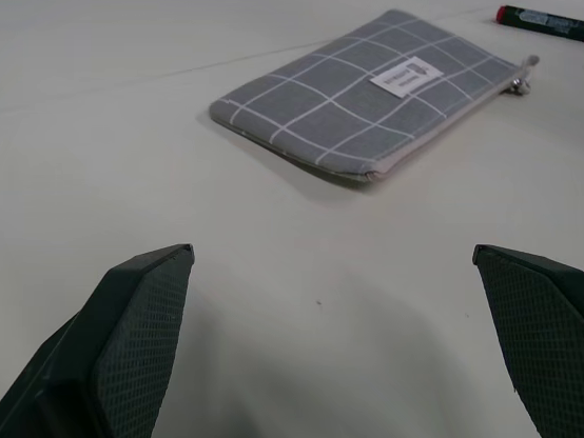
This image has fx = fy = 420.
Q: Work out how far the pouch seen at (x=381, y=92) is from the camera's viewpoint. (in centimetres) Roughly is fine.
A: 27
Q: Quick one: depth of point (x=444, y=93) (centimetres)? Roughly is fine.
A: 28
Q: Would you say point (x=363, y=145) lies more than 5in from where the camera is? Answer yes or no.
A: yes
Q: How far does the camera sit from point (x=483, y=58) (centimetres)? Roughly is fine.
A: 32
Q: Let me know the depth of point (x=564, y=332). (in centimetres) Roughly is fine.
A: 7
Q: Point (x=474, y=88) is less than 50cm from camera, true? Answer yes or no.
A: yes
